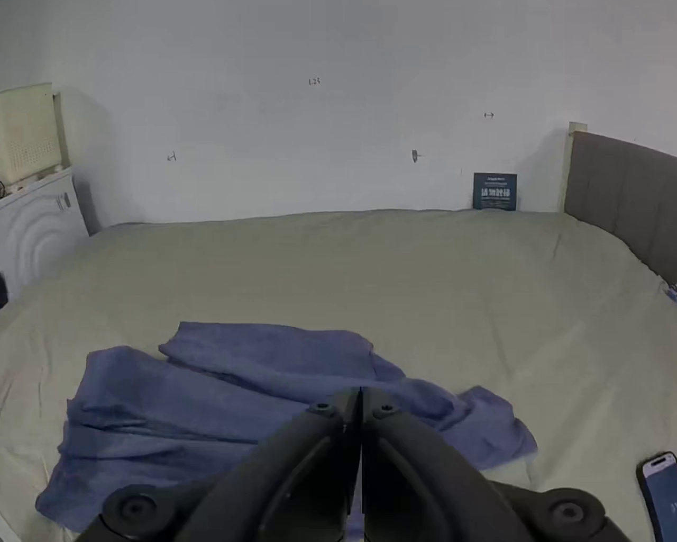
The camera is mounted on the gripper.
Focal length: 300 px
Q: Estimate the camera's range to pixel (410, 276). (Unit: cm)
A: Its depth is about 61.4 cm.
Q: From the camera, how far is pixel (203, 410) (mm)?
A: Close to 334 mm.
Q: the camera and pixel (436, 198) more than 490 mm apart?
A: Yep
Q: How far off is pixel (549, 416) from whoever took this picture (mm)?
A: It's 286 mm away.
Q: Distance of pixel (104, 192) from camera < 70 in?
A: Yep
